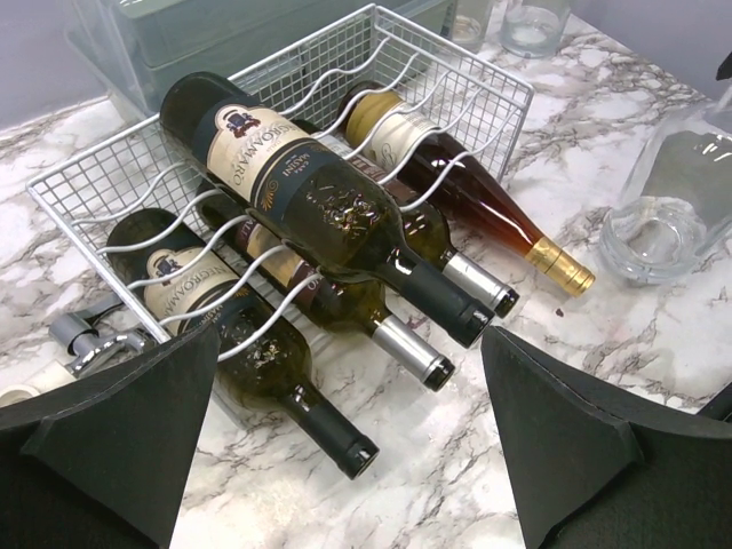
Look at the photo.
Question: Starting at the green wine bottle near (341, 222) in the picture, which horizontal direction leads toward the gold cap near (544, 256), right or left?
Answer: right

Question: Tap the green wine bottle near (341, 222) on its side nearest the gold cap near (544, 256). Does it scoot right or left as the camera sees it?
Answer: left

